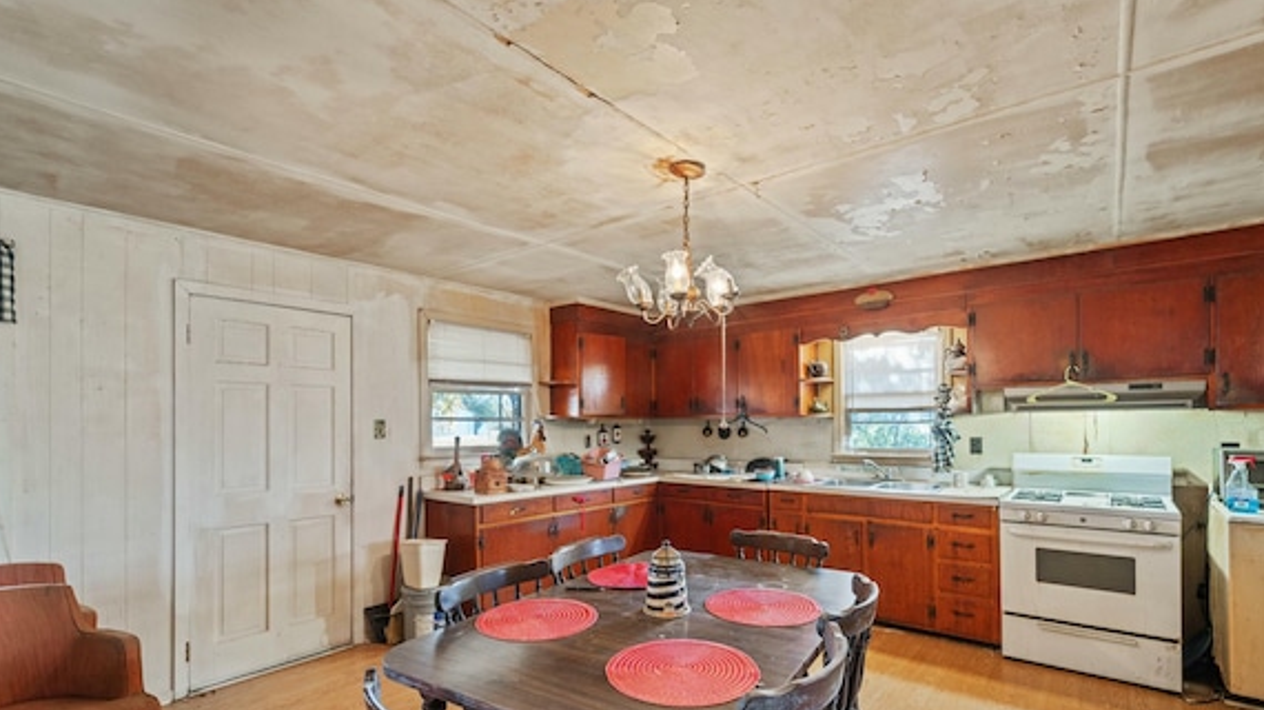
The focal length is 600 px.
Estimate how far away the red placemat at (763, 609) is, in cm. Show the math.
Edge pixels: (704, 603), (821, 611)
Physical size ≈ 39.8 cm
Apparent size = √((821 − 704)² + (611 − 603)²) = 117 px
Depth = focal length × physical size / apparent size = 600 × 39.8 / 117 = 204.1 cm
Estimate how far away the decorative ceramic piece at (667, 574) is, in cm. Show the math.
Edge pixels: (667, 540), (667, 618)
Physical size ≈ 25.8 cm
Apparent size = 618 − 540 = 78 px
Depth = focal length × physical size / apparent size = 600 × 25.8 / 78 = 198.5 cm
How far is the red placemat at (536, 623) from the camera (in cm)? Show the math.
Edge pixels: (474, 619), (597, 619)
Physical size ≈ 39.6 cm
Apparent size = 597 − 474 = 123 px
Depth = focal length × physical size / apparent size = 600 × 39.6 / 123 = 193.2 cm
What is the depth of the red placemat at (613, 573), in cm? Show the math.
Edge pixels: (587, 575), (647, 575)
Physical size ≈ 24.5 cm
Apparent size = 647 − 587 = 60 px
Depth = focal length × physical size / apparent size = 600 × 24.5 / 60 = 245.0 cm
